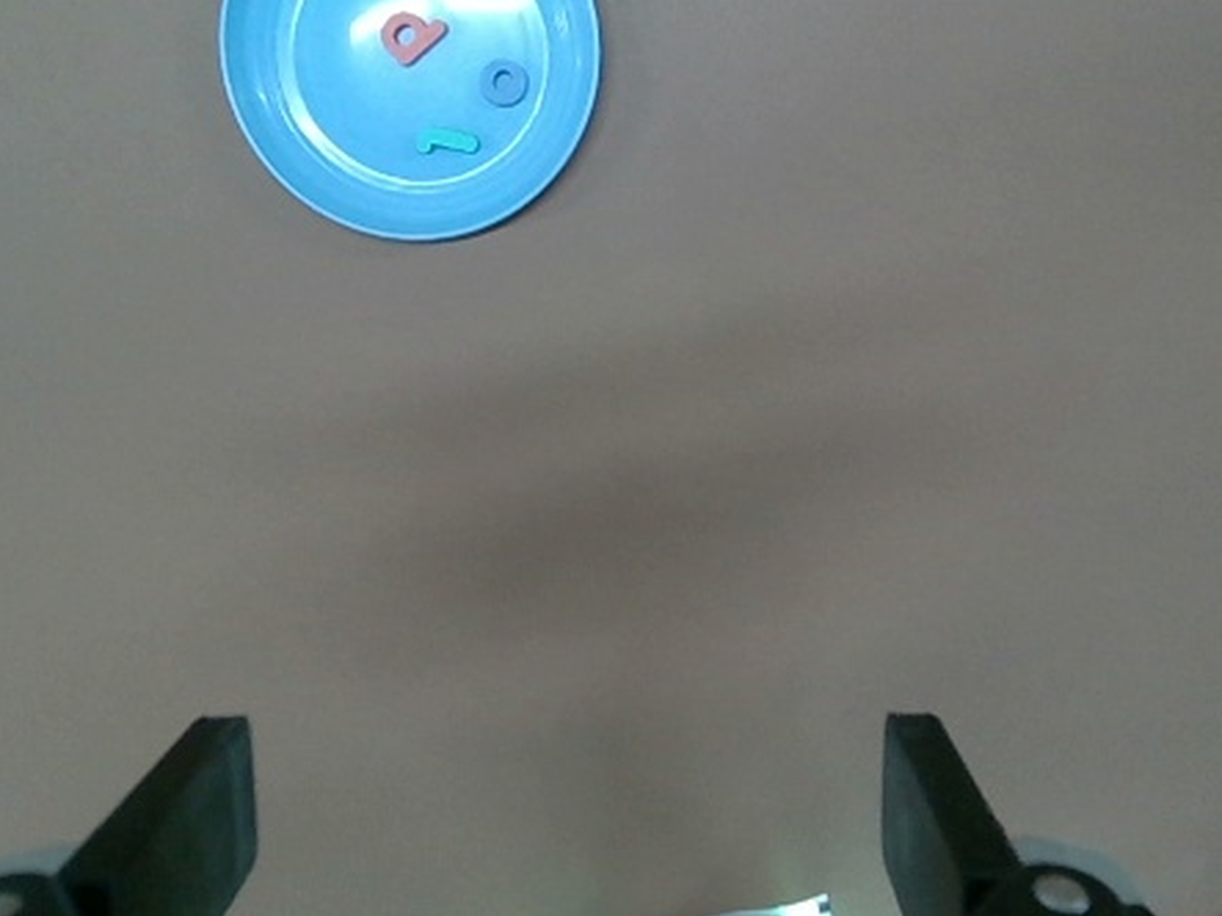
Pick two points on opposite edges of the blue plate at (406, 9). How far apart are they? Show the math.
Actual size ≈ 19.7 cm
Edges: (222, 45), (599, 45)
Size in the image = 599 − 222 = 377 px
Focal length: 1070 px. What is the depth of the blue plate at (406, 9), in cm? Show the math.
Depth = focal length × actual size ÷ size in the image = 1070 × 19.7 ÷ 377 = 55.9 cm
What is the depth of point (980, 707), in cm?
67.5
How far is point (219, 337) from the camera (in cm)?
60.8
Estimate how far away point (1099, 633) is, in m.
0.668
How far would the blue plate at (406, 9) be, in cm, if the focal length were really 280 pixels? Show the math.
Depth = focal length × actual size ÷ size in the image = 280 × 19.7 ÷ 377 = 14.6 cm
